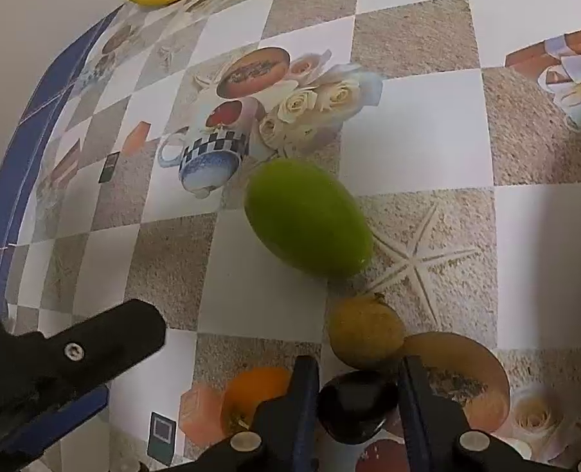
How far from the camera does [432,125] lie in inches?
6.14

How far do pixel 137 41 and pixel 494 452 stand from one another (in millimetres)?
445

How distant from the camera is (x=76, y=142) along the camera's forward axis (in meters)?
0.34

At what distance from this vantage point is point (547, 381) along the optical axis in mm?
102

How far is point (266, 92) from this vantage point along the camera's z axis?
0.706ft

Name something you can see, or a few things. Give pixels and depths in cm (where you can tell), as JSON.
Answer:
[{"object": "green mango", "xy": [306, 217], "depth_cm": 13.6}, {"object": "loose tangerine", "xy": [249, 396]}, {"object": "dark purple plum", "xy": [355, 406], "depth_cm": 11.0}, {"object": "brown longan", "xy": [366, 330], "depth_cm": 11.7}]

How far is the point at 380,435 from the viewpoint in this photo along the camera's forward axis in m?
0.12

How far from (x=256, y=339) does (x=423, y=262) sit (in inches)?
3.02

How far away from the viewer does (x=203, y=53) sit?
0.890 feet

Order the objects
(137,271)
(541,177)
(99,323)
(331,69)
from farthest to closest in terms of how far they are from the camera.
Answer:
(137,271) → (331,69) → (541,177) → (99,323)

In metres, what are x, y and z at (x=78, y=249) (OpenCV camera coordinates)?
(-0.165, 0.007, 0.272)

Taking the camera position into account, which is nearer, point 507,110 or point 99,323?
point 99,323

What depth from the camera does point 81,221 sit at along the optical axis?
28.3cm

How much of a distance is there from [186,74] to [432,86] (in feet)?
0.61

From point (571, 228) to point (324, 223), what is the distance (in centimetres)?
8.9

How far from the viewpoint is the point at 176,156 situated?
238 mm

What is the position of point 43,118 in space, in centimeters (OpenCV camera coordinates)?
(-35.8, -17.1, 46.6)
